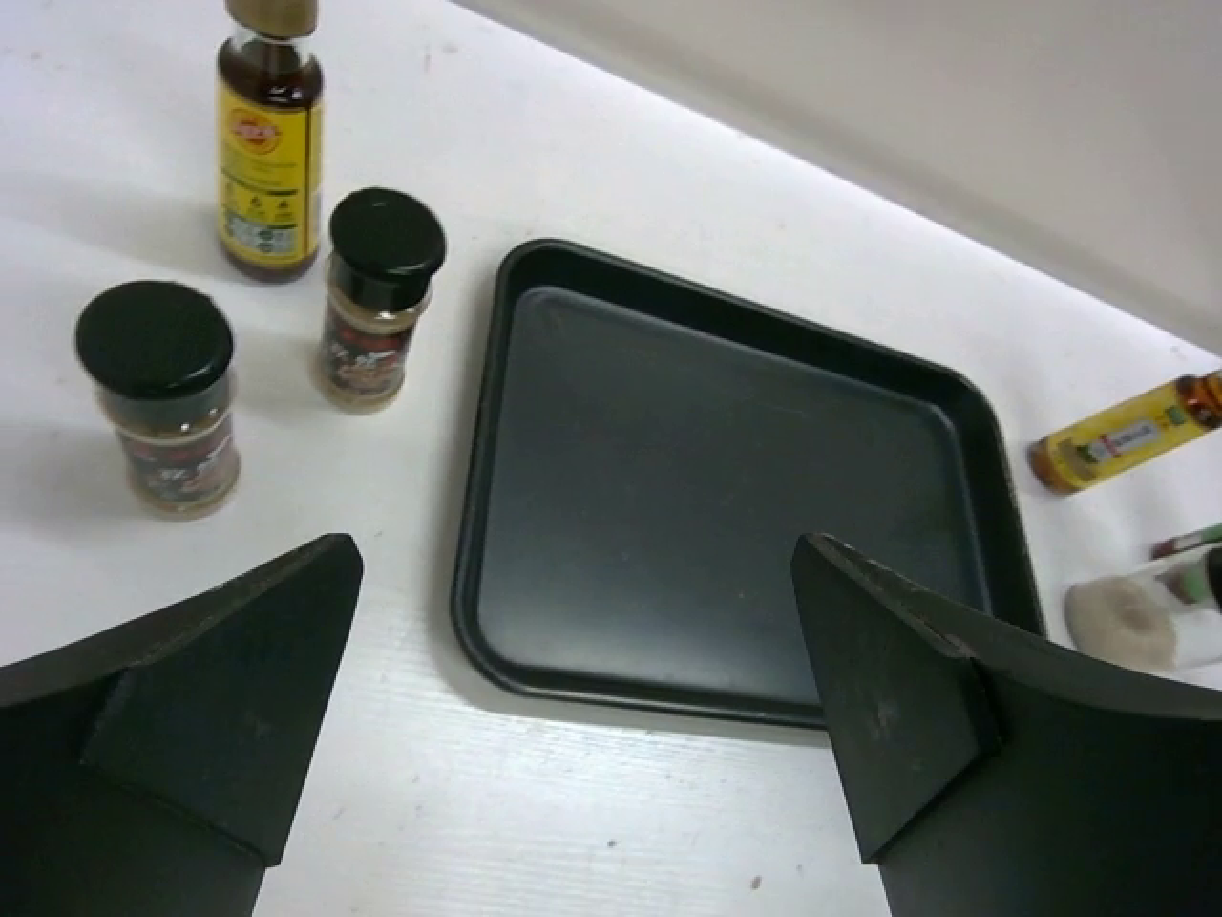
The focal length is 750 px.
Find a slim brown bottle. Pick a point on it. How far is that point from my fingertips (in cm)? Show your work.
Where the fingertips would meet: pixel (572, 551), depth ≈ 14.9 cm
Slim brown bottle: pixel (270, 75), depth ≈ 26.2 cm
Forward = object depth − fingertip depth = 26.2 − 14.9 = 11.3 cm
Right of the fingertips ≈ -11.1 cm
Down from the fingertips ≈ -15.6 cm
Distance = √(forward² + right² + down²) = √(11.3² + (-11.1)² + (-15.6)²) = 22.2 cm
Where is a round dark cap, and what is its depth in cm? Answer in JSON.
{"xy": [155, 342], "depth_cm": 21.3}
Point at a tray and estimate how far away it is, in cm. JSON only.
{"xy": [673, 428], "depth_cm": 41.0}
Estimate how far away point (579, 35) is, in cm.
52.9
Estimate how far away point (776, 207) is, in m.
0.529
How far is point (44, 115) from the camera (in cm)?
34.3
